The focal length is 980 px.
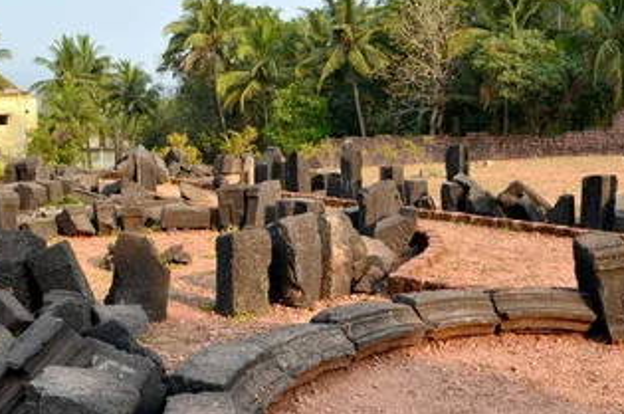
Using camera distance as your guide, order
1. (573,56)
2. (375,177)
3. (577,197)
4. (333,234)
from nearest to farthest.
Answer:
(333,234)
(577,197)
(375,177)
(573,56)

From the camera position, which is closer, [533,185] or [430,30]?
[533,185]

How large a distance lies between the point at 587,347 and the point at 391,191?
6.35 m

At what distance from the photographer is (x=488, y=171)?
86.8 ft

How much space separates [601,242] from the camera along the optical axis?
7749mm

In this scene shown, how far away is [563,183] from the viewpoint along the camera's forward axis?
72.6 ft

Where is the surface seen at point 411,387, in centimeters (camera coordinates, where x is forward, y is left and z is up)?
(661, -67, -122)

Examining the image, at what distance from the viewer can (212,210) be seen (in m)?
15.9

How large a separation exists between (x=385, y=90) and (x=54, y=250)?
33543 mm

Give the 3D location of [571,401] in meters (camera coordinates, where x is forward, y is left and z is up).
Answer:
(6.30, -1.65, -1.24)

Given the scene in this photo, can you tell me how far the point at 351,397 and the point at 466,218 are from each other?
8926 mm

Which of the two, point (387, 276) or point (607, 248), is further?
point (387, 276)

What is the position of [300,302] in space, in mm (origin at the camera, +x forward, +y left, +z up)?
(9190, 112, -894)

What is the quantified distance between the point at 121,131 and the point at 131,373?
49271mm

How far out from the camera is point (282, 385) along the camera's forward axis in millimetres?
6136

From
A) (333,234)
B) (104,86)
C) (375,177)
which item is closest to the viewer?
(333,234)

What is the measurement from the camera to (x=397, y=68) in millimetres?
39889

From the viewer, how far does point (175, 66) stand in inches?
1931

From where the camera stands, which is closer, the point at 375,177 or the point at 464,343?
the point at 464,343

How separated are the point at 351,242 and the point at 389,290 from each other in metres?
0.62

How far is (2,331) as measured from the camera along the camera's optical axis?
6.89 m

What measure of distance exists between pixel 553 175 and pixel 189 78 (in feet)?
89.5

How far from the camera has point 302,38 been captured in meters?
46.5
